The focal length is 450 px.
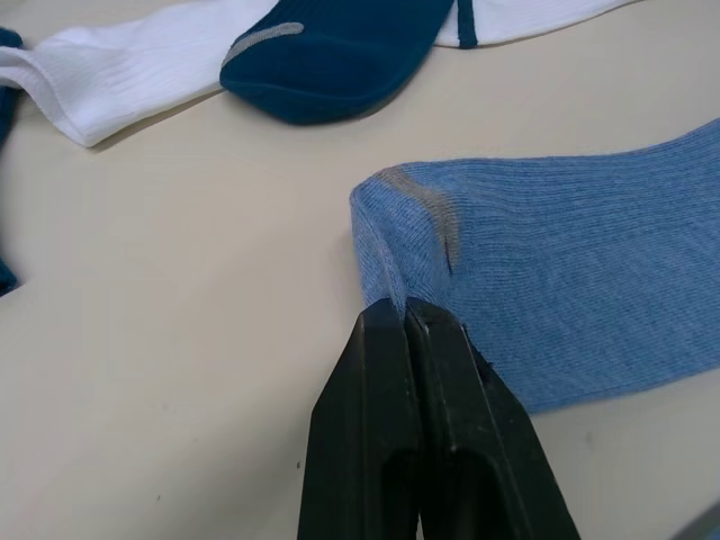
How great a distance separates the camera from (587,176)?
0.482 ft

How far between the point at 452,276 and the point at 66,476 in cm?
10.7

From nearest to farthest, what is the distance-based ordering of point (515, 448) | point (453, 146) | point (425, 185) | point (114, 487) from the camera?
1. point (515, 448)
2. point (114, 487)
3. point (425, 185)
4. point (453, 146)

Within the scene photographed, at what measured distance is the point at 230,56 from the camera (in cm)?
18.9

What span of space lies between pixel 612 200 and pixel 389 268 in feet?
0.283

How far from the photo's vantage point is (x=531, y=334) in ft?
0.386

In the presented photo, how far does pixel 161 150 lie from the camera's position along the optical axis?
6.92 inches

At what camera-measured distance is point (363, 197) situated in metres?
0.121

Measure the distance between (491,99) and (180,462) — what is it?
0.559ft

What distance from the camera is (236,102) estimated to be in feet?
0.627

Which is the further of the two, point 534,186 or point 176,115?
point 176,115

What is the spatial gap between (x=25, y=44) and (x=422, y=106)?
0.202 m

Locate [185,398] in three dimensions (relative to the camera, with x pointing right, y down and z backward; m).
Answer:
(-0.045, 0.034, -0.116)

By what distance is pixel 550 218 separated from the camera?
0.136 meters

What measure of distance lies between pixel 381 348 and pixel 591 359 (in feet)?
0.234

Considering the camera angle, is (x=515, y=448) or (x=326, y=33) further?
(x=326, y=33)

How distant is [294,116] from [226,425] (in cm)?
11.9

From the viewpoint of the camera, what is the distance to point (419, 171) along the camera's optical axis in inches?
5.25

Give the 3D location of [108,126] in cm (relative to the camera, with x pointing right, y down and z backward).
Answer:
(-9.9, -5.6, -17.6)

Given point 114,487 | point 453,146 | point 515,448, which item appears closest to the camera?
point 515,448

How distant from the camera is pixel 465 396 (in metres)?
0.063

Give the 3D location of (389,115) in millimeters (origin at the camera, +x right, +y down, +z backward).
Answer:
(12, -62, -182)

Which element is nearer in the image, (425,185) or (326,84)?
(425,185)
